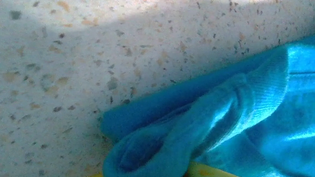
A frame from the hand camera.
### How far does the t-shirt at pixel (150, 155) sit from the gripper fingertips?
About 20 millimeters.

